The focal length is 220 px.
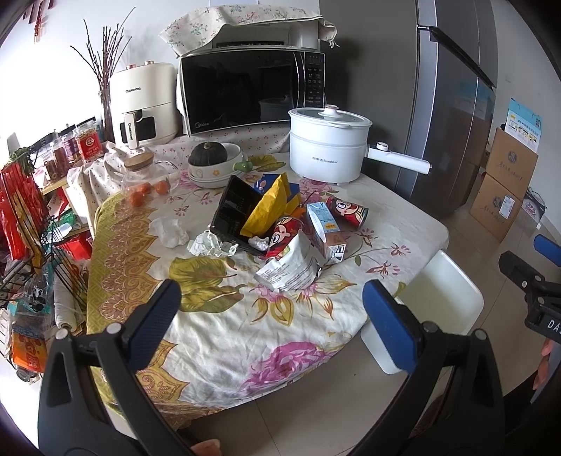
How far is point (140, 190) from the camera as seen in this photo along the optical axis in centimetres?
52.1

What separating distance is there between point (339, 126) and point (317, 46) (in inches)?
14.15

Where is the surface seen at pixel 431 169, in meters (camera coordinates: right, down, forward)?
(0.540, -0.171, 0.563)

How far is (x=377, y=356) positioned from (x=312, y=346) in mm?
354

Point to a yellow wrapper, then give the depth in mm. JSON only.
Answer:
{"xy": [270, 203], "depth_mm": 357}

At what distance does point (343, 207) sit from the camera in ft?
1.31

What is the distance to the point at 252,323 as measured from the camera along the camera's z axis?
0.897 ft

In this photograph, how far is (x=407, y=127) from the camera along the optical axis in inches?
20.70

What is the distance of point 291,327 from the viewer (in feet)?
0.88

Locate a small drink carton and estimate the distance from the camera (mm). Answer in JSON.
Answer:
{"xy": [326, 228], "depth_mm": 347}

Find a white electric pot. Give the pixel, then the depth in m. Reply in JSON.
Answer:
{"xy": [326, 147], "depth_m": 0.491}

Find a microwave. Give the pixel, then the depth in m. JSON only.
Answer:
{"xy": [245, 88], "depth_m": 0.538}

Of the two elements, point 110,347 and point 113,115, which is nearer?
point 110,347

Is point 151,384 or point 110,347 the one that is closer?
point 110,347

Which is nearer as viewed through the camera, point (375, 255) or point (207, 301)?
point (207, 301)

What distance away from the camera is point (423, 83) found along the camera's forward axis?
401 mm

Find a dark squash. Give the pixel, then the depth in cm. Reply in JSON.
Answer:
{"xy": [208, 154], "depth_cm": 50.9}

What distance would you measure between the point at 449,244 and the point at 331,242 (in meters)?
0.87

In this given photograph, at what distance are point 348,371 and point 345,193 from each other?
1.573 feet

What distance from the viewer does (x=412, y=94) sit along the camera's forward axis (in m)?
0.46

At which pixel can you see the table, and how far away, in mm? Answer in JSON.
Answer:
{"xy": [217, 327], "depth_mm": 266}

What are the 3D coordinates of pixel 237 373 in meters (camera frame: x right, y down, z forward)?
(-0.042, 0.192, 0.220)

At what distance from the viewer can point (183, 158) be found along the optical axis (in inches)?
24.52
